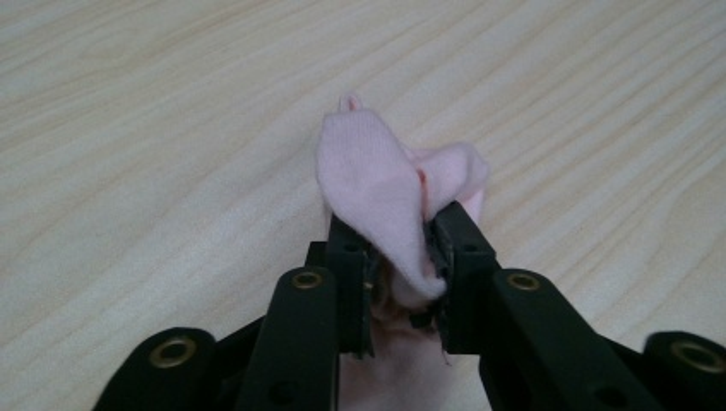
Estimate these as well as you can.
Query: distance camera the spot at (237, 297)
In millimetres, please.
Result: 109 mm
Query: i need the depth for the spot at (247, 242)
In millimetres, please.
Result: 114 mm
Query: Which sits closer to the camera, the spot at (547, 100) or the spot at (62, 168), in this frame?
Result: the spot at (62, 168)
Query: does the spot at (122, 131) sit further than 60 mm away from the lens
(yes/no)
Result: yes
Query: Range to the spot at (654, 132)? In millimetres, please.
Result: 137 mm
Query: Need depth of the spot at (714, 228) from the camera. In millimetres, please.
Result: 125 mm
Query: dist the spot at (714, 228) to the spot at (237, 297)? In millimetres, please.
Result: 158 mm
